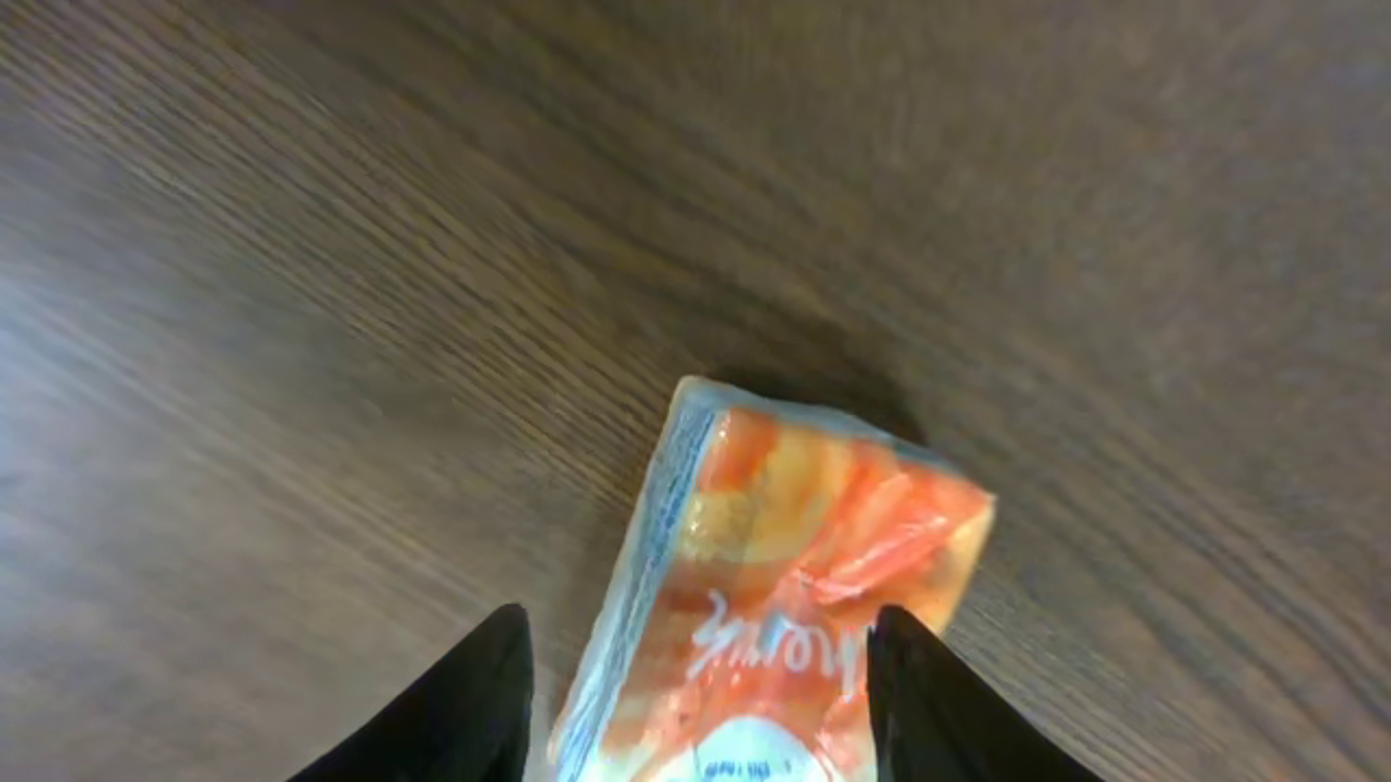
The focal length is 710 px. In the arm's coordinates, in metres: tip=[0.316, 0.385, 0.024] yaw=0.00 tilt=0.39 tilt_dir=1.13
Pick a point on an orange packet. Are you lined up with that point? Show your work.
Orange packet: pixel (794, 576)
Where the gripper would land: (678, 623)
Error right in the picture ≈ 0.017 m
Error up in the picture ≈ 0.006 m
Picture right, in the arm's axes = (cos(yaw), sin(yaw)) = (cos(0.00), sin(0.00)) = (1.000, 0.000)
Picture up, in the arm's axes = (-sin(yaw), cos(yaw)) = (0.000, 1.000)
Move = error right × picture right + error up × picture up = 0.017 × (1.000, 0.000) + 0.006 × (0.000, 1.000) = (0.017, 0.006) m
Goal = tip + move = (0.316, 0.385) + (0.017, 0.006) = (0.333, 0.391) m
Distance to move = √(0.017² + 0.006²) = 0.018 m
Lined up (within 0.02 m)? 0.018 < 0.02, so yes
